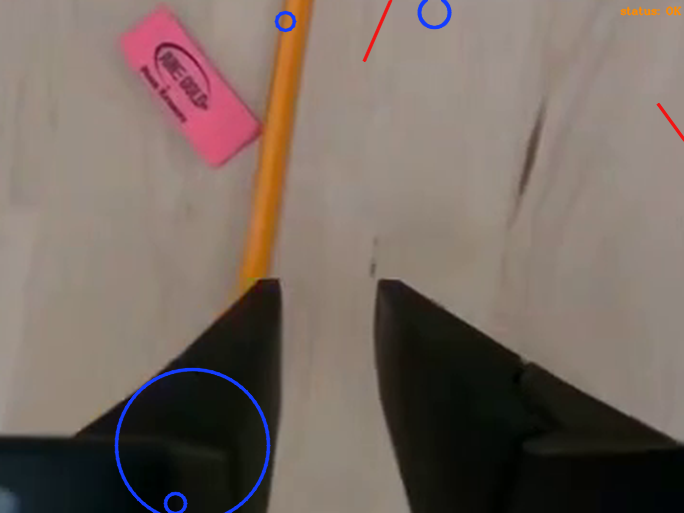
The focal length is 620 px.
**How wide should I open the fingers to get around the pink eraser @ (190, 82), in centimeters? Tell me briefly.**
Approximately 1.9 centimetres.

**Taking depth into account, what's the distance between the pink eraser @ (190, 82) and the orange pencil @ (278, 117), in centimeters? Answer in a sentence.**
That's roughly 2.8 centimetres.

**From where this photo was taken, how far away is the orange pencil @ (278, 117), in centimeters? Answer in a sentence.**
I'd estimate 18.1 centimetres.

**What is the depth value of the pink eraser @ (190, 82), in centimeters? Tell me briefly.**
18.5 centimetres.

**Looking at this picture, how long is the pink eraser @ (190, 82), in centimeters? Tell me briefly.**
close to 5.0 centimetres

